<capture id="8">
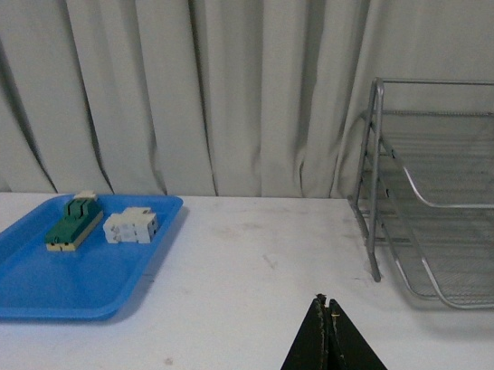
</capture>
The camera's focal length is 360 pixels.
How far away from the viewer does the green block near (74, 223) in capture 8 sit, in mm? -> 595
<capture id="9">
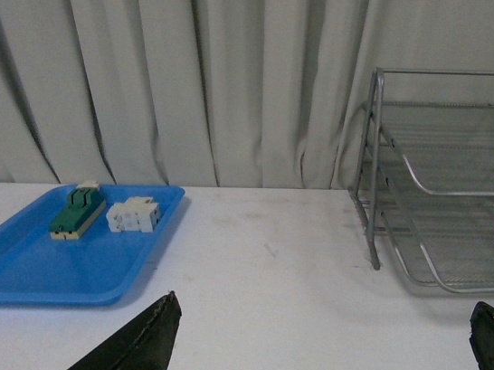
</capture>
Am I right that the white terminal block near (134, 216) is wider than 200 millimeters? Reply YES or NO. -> NO
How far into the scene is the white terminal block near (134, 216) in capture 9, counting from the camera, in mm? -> 588
